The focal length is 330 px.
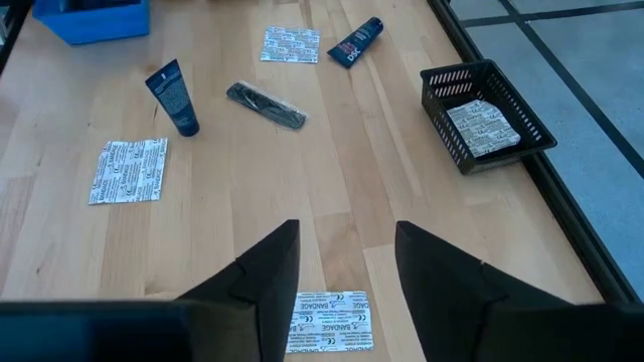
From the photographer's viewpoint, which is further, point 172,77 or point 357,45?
point 357,45

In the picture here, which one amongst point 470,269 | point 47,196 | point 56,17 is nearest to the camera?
point 470,269

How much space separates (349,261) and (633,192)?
163.8cm

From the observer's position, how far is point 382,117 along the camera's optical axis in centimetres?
46.6

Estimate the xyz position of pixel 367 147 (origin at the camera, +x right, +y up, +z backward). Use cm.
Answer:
(6.4, 4.3, -43.9)

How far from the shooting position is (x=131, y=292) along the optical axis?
1.109 feet

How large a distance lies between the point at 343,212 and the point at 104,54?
1.508ft

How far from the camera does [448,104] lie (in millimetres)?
478

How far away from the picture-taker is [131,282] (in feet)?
1.126

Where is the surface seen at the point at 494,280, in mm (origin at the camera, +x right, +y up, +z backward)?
(36, -21, -67)

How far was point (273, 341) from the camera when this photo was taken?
2.79 inches

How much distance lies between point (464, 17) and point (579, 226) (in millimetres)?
2013

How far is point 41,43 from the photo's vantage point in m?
0.525

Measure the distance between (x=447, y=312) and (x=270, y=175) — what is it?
0.354 meters

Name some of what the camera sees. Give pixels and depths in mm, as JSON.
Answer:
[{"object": "sachet", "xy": [327, 322], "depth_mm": 328}]

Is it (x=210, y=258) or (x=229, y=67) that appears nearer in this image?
(x=210, y=258)

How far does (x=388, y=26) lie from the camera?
1.872 feet

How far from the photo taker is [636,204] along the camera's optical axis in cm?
134.3
